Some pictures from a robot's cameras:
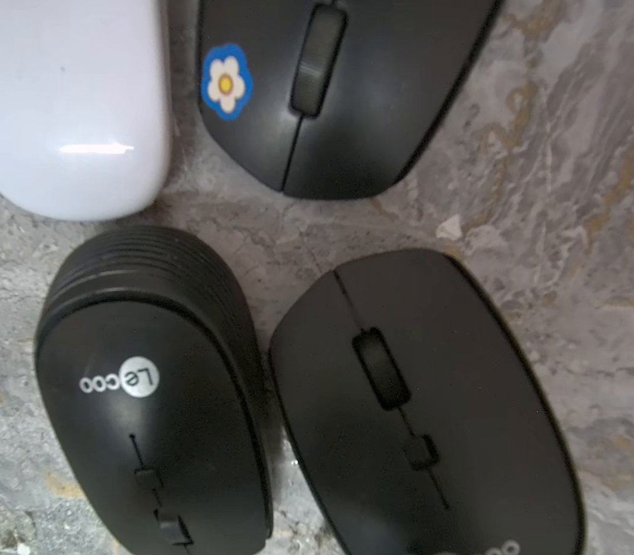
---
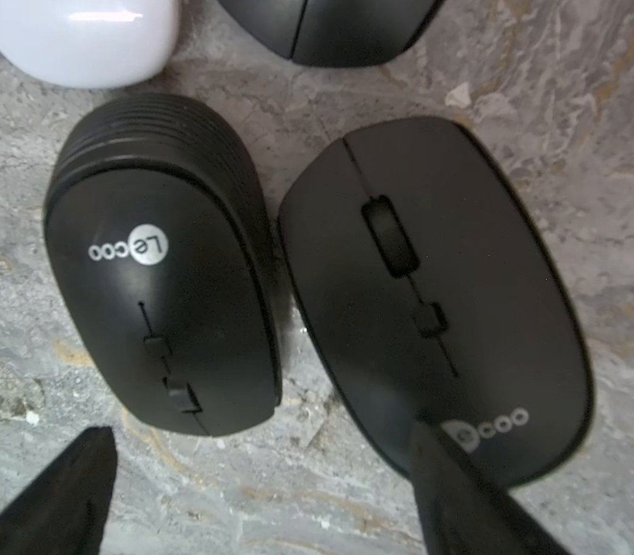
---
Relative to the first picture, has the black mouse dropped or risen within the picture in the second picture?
risen
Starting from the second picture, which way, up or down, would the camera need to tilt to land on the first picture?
up
